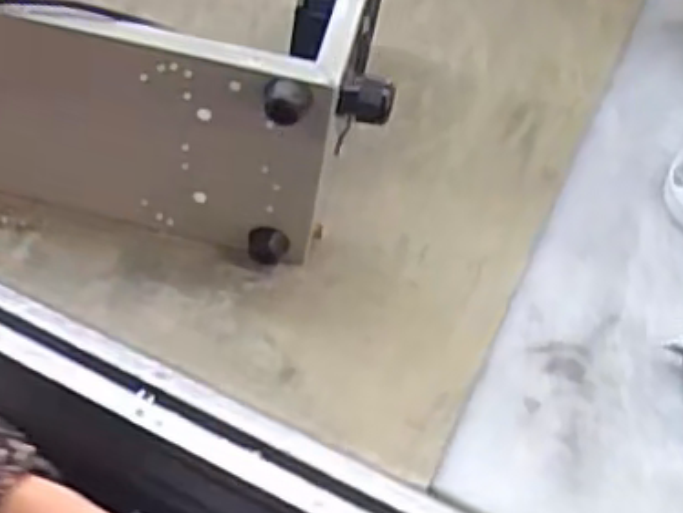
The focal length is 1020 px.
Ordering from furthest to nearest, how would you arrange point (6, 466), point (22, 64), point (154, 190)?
point (154, 190) → point (22, 64) → point (6, 466)

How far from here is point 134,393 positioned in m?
0.563

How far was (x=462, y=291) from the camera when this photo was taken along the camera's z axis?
0.648 meters

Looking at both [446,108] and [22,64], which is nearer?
[22,64]

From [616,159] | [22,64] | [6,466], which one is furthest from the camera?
[616,159]

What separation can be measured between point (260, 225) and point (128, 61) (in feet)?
0.446

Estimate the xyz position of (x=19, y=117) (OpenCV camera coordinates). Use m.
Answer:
(-0.191, -0.082, 0.588)

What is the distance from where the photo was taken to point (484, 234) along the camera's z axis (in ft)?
2.221

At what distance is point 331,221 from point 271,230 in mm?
57

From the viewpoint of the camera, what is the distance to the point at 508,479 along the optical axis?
0.567 m

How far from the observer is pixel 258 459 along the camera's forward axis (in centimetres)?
54.9

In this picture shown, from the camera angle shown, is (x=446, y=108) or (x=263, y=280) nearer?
(x=263, y=280)

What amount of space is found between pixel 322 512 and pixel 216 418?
0.252 feet

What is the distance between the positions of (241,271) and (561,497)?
0.223 m

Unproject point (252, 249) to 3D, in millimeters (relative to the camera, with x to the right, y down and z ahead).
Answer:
(-55, -5, 628)

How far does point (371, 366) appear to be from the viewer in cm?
60.2

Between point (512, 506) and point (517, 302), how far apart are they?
0.137 metres

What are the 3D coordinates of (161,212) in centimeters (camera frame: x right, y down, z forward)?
(-11.2, -2.7, 62.7)

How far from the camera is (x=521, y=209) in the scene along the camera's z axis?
2.297ft

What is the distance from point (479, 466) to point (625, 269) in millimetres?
183

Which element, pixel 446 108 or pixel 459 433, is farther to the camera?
pixel 446 108

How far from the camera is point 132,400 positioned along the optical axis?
0.561 meters

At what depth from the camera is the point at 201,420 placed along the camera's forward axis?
55.9cm
